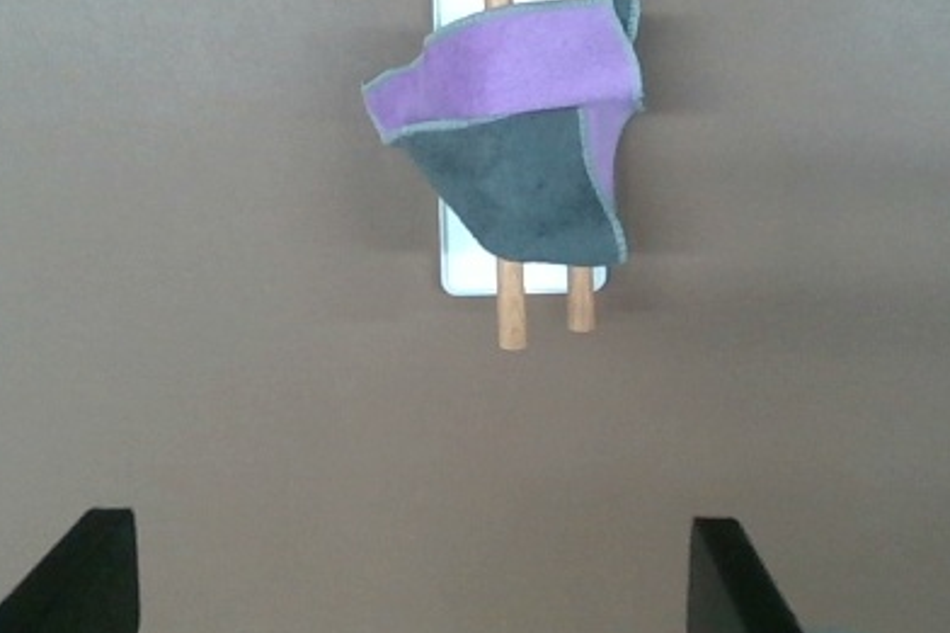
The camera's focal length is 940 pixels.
To center the gripper's aim on the towel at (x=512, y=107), which vertical direction in the camera picture? Up.
Looking at the image, is the towel situated on the gripper's left or right? Right.
How far does the arm still need to advance before the fingertips are even with the towel? Report lengths in cm. About 30.3cm.
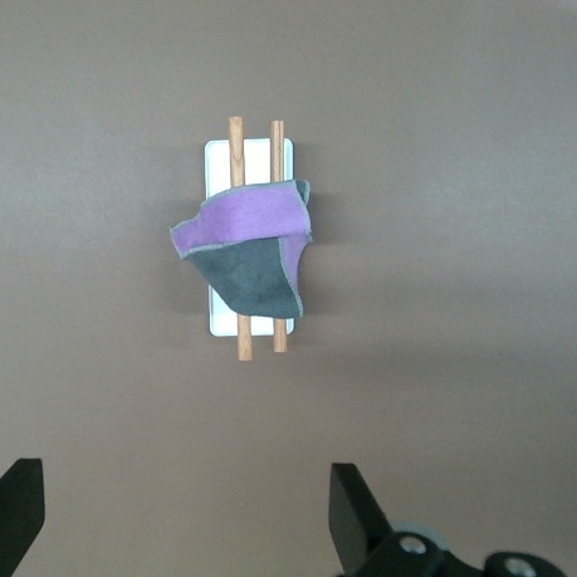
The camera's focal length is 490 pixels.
To center the gripper's aim on the towel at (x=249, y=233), which vertical direction in the camera picture? Up.
Looking at the image, is the towel situated on the gripper's left or right? Right.
How far does the arm still need to advance before the fingertips are even with the towel? Report lengths in cm. About 31.6cm.
